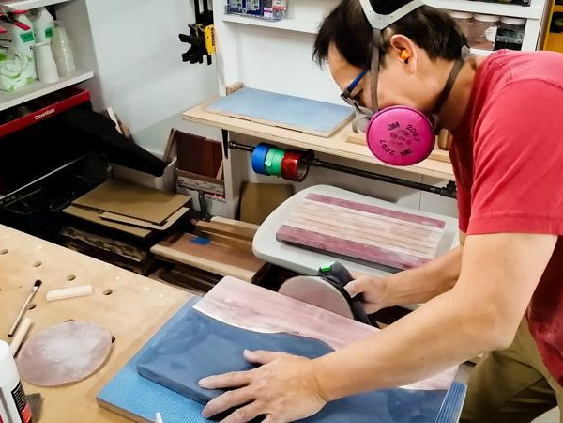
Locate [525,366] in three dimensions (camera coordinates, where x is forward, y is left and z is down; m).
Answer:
(1.20, -0.53, 0.33)

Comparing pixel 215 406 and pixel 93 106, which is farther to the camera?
pixel 93 106

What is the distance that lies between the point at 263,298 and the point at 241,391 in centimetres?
28

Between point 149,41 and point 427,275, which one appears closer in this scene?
point 427,275

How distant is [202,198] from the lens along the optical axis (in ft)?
8.94

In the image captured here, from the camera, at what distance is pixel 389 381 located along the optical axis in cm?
80

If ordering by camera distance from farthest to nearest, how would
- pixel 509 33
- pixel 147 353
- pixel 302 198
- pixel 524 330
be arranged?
pixel 302 198
pixel 509 33
pixel 524 330
pixel 147 353

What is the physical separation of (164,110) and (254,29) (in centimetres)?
68

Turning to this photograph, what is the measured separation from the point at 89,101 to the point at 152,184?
0.49 m

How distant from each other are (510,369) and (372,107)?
675 mm

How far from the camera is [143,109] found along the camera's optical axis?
274cm

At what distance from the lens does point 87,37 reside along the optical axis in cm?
264

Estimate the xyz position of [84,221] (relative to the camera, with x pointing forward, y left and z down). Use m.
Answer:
(2.62, 0.90, 0.05)

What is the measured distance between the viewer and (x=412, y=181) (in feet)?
6.88

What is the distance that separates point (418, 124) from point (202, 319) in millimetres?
514

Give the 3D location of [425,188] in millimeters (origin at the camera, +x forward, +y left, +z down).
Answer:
(2010, -518, -83)

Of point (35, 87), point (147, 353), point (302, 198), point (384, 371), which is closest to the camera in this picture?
point (384, 371)

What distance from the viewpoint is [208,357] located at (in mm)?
942

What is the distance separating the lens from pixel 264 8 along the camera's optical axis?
2100 millimetres

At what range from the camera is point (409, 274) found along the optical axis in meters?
1.20

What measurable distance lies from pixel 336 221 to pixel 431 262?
76 centimetres

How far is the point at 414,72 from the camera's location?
92cm

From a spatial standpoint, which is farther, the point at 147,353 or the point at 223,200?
the point at 223,200
